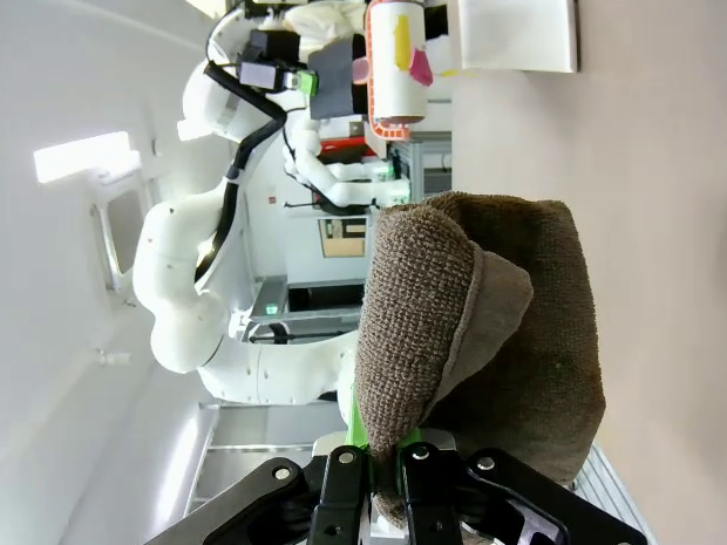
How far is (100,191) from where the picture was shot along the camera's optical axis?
2371 mm

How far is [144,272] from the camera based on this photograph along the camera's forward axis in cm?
66.8

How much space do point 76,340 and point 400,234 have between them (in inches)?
100.90

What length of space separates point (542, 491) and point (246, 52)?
1.911ft

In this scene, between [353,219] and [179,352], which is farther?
[353,219]

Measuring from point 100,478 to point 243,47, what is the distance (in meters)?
2.524

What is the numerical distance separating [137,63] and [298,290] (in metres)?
3.743

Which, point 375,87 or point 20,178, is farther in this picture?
point 20,178

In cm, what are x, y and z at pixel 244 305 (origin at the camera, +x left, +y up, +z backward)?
(162.1, -44.4, -567.8)

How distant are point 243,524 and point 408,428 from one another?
0.050 metres

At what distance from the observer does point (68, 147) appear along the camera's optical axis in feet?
6.582

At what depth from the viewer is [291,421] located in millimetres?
3899

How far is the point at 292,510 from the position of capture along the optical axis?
93 millimetres

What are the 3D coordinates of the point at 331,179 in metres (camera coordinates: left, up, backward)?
(0.157, 0.452, -2.054)

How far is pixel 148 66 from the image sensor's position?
2.953 m

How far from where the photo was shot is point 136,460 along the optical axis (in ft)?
7.995

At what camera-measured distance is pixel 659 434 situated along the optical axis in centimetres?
25.7

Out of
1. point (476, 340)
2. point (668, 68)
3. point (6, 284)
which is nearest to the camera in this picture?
point (476, 340)

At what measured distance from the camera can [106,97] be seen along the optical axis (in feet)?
7.777

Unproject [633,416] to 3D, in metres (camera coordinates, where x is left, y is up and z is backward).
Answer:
(-0.226, -0.120, -0.294)

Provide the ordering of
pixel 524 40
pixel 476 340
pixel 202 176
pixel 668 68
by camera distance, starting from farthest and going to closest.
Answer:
pixel 202 176 → pixel 524 40 → pixel 668 68 → pixel 476 340

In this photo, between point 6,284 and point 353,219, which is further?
point 353,219

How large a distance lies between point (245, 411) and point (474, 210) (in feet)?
14.186
